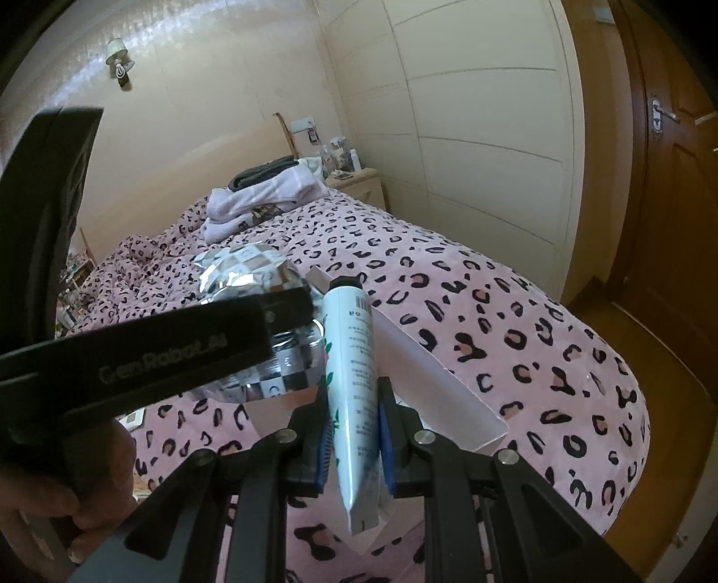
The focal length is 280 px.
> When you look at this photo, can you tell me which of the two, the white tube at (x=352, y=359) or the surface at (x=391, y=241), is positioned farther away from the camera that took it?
The surface at (x=391, y=241).
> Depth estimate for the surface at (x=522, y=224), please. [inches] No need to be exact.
Approximately 33 inches.
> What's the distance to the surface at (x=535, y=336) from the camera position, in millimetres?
Approximately 335 millimetres.
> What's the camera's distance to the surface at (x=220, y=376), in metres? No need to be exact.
Approximately 0.06 metres.
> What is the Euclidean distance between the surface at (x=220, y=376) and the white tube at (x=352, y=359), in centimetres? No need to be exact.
Approximately 5 centimetres.
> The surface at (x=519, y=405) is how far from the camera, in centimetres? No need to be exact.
Approximately 27 centimetres.
